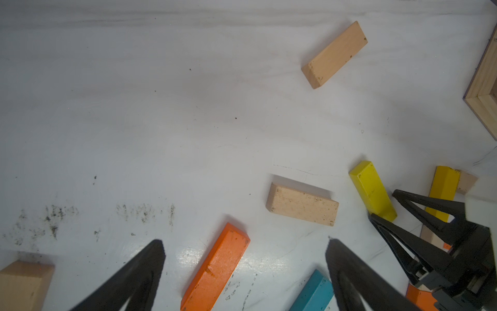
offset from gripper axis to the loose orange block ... Left by 1 inch and down by 4 inches
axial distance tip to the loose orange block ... 2 inches
